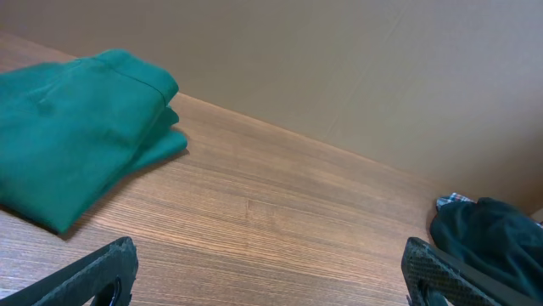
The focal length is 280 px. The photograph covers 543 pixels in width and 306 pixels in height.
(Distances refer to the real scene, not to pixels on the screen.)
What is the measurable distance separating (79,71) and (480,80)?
75.7 cm

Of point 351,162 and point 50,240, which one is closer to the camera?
point 50,240

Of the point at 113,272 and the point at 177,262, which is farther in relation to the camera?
the point at 177,262

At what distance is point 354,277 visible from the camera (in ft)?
1.131

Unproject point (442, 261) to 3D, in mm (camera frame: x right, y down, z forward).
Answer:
(47, 29, 74)

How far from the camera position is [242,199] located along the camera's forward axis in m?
0.380

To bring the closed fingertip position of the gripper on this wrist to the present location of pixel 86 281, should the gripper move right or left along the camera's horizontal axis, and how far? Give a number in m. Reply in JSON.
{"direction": "left", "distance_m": 0.047}

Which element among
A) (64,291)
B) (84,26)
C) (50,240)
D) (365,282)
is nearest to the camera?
(64,291)

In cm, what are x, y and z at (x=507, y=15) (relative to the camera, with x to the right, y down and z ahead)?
(46.5, -27.2, 53.8)

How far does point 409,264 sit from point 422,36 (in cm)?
59.5

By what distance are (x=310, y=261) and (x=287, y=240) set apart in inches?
1.46

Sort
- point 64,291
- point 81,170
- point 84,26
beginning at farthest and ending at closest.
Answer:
1. point 84,26
2. point 81,170
3. point 64,291

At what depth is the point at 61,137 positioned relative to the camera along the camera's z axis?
273mm

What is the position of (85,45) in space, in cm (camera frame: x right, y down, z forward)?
(-35.9, -20.8, 52.4)

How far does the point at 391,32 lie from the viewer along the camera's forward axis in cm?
54.4

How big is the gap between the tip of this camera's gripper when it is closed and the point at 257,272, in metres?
0.220

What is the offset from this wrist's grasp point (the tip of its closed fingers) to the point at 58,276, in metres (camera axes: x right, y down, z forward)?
(-0.050, -0.004, -0.030)

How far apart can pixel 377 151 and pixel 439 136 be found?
0.159 meters

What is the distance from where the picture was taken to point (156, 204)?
1.031ft

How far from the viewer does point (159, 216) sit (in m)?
0.302

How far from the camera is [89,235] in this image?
25.2 cm

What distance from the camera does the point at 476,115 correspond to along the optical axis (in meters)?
0.658

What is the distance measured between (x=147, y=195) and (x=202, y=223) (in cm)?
7.1

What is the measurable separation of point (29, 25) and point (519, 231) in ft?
3.091

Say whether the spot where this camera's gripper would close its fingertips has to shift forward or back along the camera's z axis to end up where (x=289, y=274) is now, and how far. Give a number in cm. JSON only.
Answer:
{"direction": "forward", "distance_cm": 21.4}

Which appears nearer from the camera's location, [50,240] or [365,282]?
[50,240]

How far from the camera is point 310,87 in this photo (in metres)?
0.598
